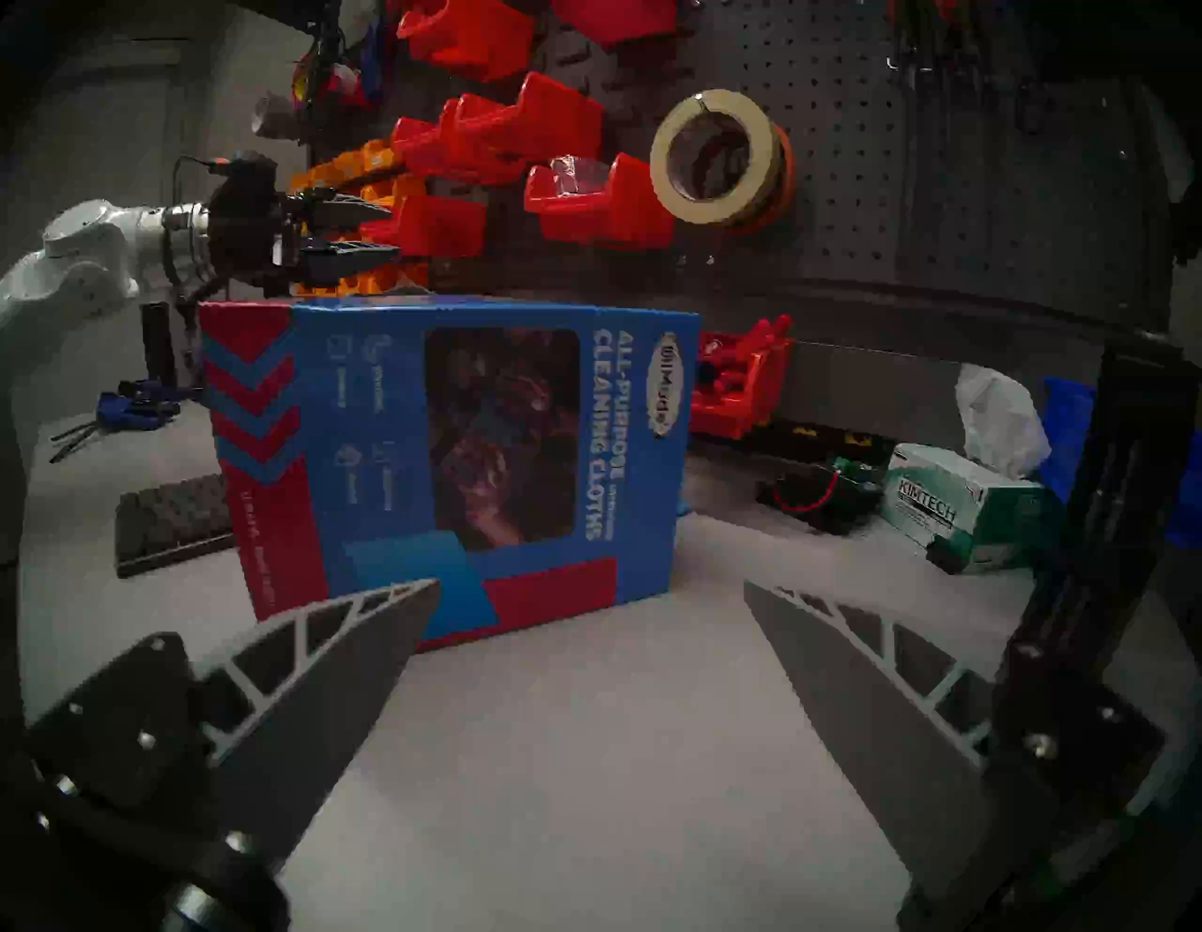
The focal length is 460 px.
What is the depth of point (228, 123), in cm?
140.6
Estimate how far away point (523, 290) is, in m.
0.67
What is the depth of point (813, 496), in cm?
39.7
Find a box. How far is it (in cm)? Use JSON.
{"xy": [457, 457], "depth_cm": 21.3}
